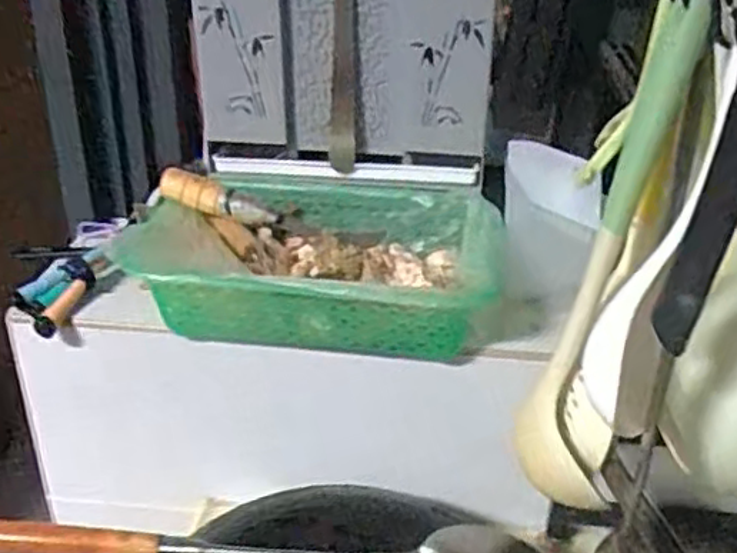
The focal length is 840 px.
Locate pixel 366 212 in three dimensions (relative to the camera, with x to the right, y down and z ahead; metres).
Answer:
(-0.001, -0.050, 0.651)

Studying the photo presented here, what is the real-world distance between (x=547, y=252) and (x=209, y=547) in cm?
30.7

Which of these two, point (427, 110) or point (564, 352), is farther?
point (427, 110)

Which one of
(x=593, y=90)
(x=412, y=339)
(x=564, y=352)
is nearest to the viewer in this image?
(x=564, y=352)

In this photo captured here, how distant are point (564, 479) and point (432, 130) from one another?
28.2cm

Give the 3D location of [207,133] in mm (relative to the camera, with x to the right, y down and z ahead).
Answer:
(-123, -110, 653)

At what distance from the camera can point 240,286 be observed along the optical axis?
0.534 m

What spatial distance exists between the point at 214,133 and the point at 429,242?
18.3cm

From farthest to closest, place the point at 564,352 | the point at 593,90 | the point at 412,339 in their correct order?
the point at 593,90 > the point at 412,339 > the point at 564,352

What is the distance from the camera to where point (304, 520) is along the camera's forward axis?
54.3 centimetres

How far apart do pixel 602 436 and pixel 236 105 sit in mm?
359

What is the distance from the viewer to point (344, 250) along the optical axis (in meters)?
0.587

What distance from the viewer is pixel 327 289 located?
528 millimetres

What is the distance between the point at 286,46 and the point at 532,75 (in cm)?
17.6

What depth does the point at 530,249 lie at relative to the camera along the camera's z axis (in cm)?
60.5

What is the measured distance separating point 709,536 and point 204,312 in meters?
0.399

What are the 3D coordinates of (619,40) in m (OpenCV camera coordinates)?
(0.176, -0.165, 0.582)

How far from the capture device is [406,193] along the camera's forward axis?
0.644 metres

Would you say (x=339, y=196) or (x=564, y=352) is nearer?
(x=564, y=352)

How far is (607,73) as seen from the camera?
601 millimetres

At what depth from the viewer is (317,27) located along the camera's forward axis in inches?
23.62

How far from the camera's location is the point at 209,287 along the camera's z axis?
0.539m

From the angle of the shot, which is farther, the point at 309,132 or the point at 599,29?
the point at 309,132
